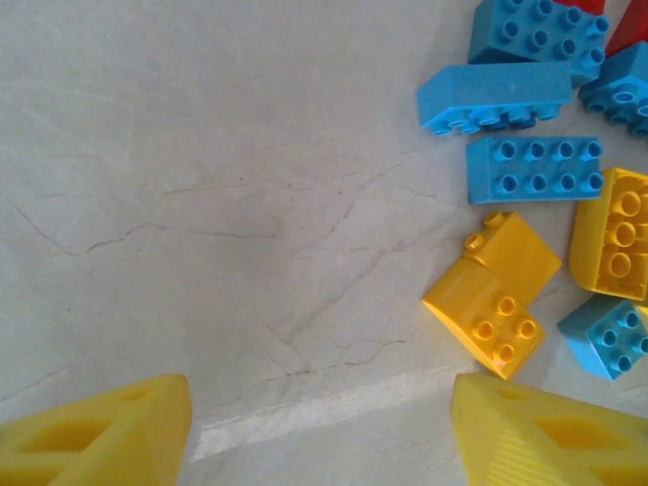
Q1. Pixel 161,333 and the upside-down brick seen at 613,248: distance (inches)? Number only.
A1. 9.0

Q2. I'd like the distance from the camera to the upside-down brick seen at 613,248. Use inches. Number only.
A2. 8.0

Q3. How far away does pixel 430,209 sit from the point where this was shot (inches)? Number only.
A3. 8.1

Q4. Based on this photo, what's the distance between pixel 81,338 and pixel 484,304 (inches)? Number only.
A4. 7.3

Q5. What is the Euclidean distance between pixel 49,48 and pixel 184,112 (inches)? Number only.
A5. 2.5

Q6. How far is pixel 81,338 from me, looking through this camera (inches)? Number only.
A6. 6.9

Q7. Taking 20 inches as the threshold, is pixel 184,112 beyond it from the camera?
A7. no

